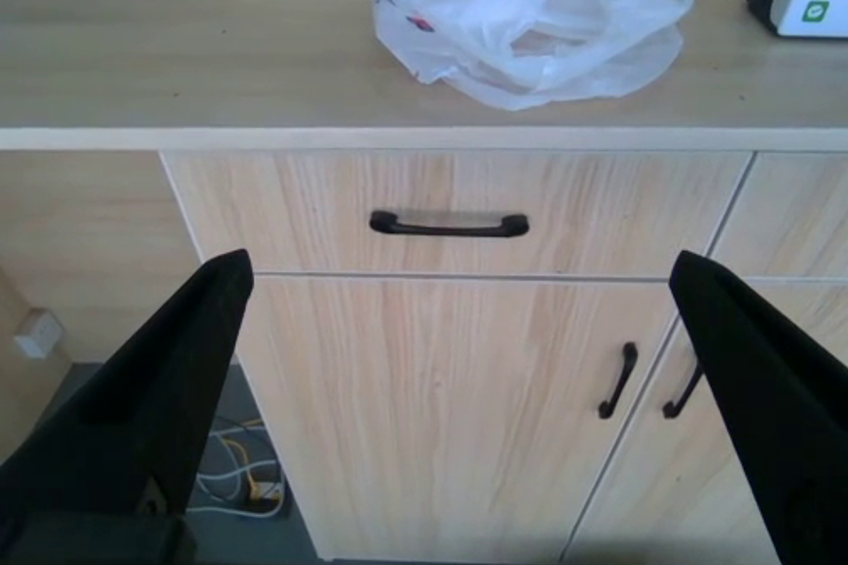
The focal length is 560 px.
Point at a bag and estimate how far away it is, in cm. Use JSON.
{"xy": [529, 41], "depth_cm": 36.9}
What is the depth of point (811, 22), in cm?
49.2
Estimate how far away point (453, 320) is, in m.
0.531
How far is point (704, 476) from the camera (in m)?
0.776
